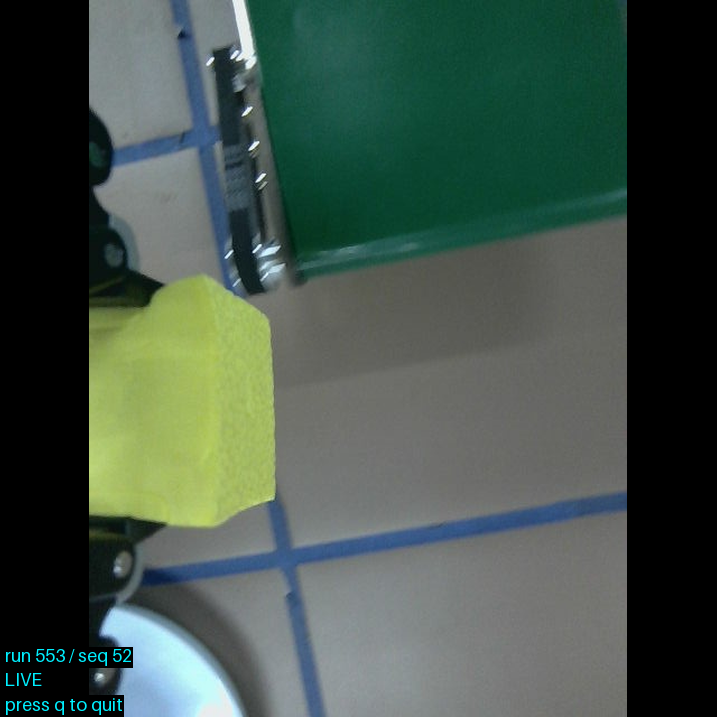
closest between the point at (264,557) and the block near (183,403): The block near (183,403)
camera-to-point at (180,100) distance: 29.0 cm
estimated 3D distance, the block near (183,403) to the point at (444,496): 19.1 cm
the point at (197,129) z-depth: 29.0 cm
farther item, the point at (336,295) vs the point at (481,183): The point at (336,295)
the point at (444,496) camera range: 28.3 cm
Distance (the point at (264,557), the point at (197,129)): 24.4 cm
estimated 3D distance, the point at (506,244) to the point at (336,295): 9.5 cm
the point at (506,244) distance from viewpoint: 27.4 cm
